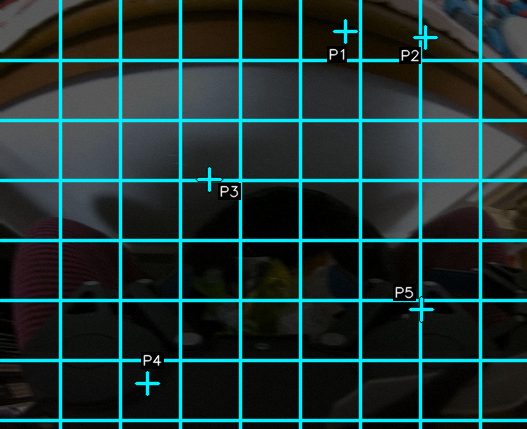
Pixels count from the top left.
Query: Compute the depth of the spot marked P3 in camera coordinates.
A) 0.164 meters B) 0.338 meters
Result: B) 0.338 meters
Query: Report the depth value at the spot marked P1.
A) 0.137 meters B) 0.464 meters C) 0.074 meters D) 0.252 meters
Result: A) 0.137 meters
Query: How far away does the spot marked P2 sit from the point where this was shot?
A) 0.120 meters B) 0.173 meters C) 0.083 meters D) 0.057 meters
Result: A) 0.120 meters
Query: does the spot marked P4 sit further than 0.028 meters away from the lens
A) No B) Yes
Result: B) Yes
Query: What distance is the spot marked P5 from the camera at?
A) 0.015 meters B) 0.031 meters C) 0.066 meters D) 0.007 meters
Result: C) 0.066 meters
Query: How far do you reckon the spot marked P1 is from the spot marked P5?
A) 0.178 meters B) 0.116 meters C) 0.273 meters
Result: A) 0.178 meters
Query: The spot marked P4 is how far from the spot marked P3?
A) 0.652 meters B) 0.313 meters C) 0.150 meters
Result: B) 0.313 meters
